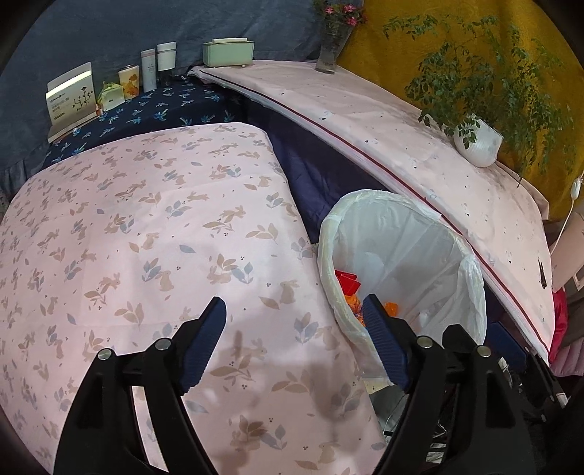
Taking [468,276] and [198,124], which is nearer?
[468,276]

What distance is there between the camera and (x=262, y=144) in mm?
371

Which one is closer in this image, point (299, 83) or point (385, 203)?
point (385, 203)

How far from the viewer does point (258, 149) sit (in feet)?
1.150

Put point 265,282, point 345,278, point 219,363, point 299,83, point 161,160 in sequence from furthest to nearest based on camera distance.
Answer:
point 299,83 → point 345,278 → point 161,160 → point 265,282 → point 219,363

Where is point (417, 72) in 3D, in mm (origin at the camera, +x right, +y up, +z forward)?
(522, 694, 645)

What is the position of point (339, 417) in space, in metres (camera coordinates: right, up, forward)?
(0.039, -0.151, 0.140)

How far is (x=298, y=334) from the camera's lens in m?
0.183

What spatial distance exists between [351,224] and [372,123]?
0.293m

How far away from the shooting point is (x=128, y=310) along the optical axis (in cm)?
16.4

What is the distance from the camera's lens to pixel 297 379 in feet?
0.522

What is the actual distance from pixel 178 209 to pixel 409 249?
363 millimetres

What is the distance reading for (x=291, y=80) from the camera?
598 millimetres

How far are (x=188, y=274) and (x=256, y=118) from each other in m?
0.689

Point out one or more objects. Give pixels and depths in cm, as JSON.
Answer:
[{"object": "pink rabbit-print tabletop", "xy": [145, 238], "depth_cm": 21.6}]

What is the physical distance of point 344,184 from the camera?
0.599 meters

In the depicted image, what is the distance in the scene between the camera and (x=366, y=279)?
1.402ft

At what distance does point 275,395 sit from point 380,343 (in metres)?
0.114
